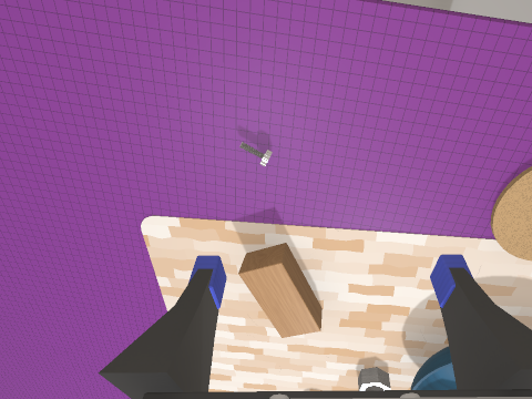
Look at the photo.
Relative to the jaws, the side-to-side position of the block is 0.031 m to the left.
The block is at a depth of 0.259 m.
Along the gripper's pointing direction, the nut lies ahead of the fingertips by 0.037 m.
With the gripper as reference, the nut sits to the right.
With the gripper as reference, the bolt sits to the left.
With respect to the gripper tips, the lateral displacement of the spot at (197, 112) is 0.086 m to the left.
